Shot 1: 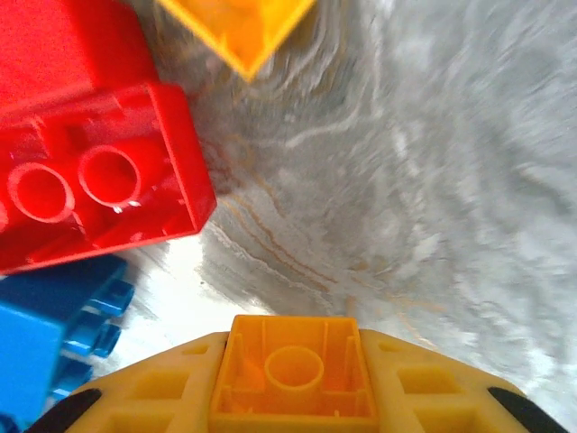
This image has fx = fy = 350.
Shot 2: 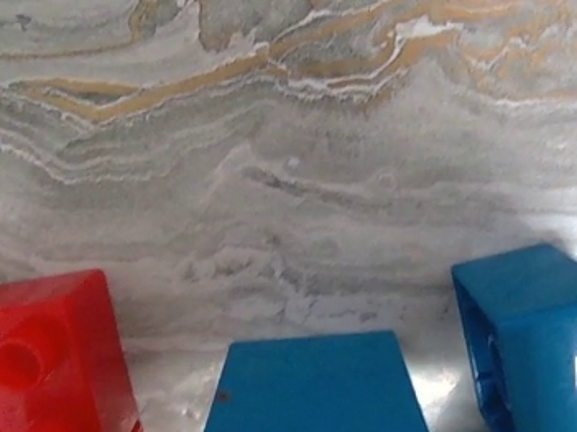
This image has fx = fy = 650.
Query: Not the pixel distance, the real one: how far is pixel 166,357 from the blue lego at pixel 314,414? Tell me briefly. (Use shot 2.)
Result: roughly 1.6 inches
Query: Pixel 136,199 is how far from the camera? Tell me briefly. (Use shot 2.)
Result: 4.7 inches from the camera.
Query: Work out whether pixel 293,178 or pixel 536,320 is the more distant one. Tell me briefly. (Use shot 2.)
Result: Pixel 293,178 is further away.
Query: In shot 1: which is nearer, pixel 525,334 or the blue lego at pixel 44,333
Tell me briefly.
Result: the blue lego at pixel 44,333
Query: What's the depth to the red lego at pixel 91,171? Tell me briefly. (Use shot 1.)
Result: Approximately 2.9 inches.
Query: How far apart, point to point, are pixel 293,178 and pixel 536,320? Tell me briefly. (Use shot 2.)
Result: Looks like 2.0 inches.
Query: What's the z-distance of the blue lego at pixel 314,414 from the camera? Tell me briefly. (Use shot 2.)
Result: Maybe 3.8 inches.
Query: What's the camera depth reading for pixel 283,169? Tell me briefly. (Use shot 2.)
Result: Its depth is about 4.6 inches.
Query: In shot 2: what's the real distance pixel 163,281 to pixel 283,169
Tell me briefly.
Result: Around 1.2 inches, point to point.
